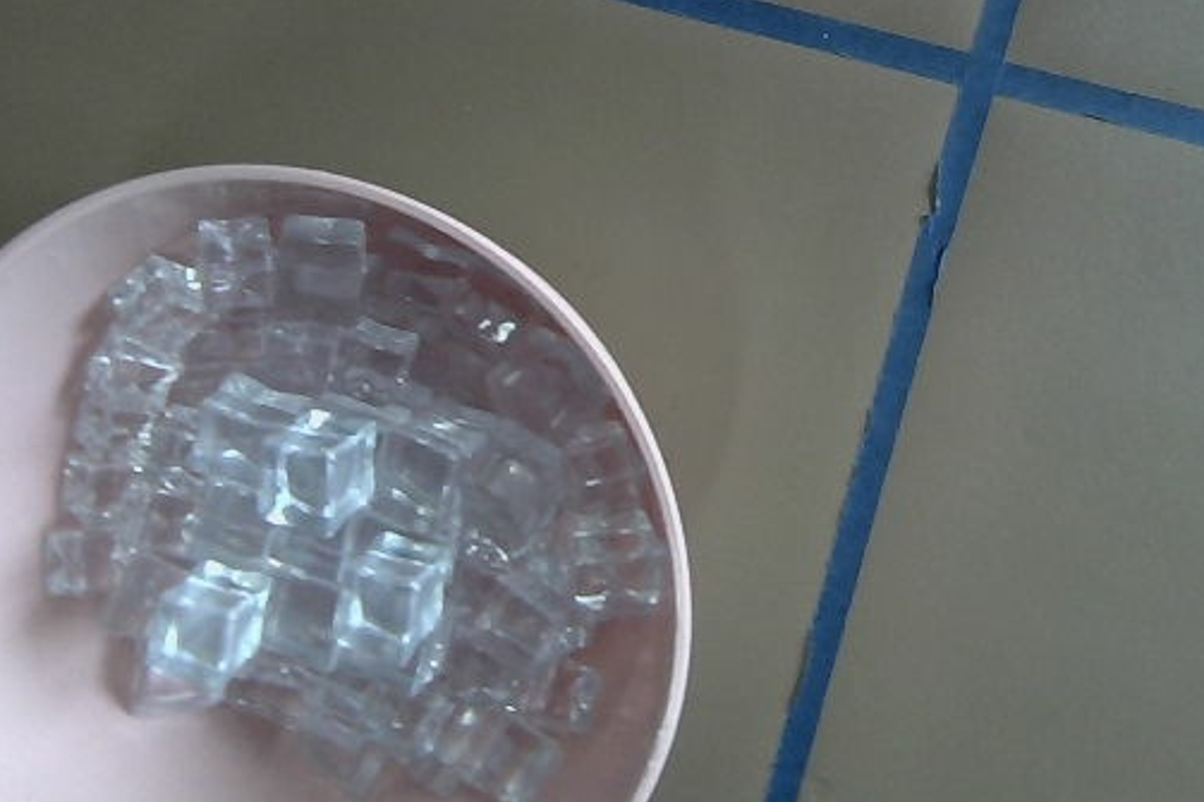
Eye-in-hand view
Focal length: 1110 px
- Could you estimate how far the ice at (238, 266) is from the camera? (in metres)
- It's 0.297 m away.
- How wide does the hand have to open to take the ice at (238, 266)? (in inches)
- Something like 0.8 in.
